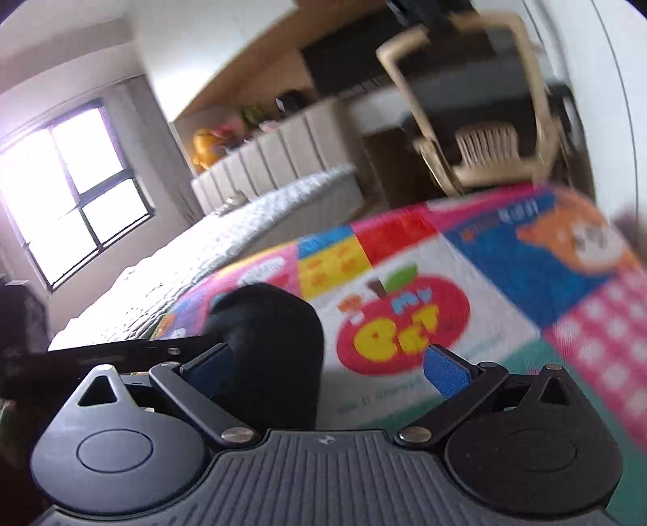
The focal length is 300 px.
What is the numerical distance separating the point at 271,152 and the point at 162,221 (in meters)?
1.742

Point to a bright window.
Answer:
(72,189)

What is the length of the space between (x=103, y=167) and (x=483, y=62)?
315.6 centimetres

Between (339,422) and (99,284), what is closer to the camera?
(339,422)

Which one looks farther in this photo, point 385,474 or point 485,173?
point 485,173

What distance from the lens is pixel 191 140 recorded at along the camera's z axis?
6.809ft

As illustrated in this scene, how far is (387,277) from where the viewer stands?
342 millimetres

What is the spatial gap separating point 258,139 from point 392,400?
64.84 inches

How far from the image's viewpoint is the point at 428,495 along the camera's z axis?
3.9cm

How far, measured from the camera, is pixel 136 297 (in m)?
0.964

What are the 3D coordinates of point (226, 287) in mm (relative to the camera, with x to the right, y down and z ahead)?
(-176, 20, 504)

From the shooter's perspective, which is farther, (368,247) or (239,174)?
(239,174)

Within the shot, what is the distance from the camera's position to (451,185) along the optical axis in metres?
0.873

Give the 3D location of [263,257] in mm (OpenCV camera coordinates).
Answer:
(-118, -33, 544)

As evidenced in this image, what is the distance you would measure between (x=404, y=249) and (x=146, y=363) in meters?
0.309

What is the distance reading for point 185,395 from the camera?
70mm

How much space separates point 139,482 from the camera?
3.6 cm

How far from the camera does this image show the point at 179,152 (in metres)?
2.591
